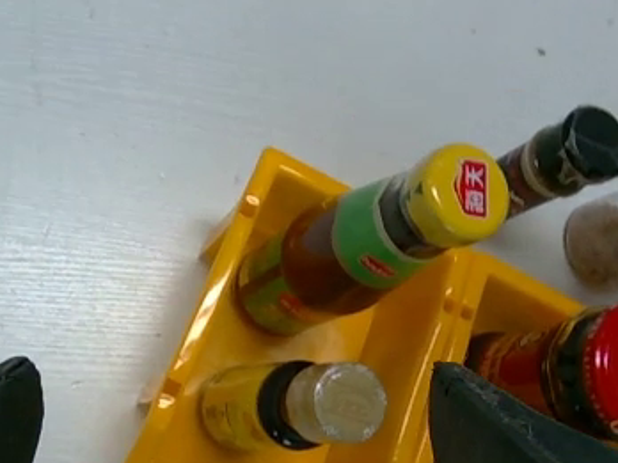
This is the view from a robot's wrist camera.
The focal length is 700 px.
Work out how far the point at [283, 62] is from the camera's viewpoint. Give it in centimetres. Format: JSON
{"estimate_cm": 44.3}
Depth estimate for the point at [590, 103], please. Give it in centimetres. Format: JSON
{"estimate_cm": 52.6}
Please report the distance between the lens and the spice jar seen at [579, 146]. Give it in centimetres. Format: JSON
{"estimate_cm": 36.8}
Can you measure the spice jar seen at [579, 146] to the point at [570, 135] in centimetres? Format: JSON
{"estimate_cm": 0.7}
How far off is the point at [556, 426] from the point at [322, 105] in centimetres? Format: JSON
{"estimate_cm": 35.8}
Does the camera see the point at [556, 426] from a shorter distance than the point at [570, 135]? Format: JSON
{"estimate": true}
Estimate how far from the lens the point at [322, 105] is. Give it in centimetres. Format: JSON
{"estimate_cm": 44.5}
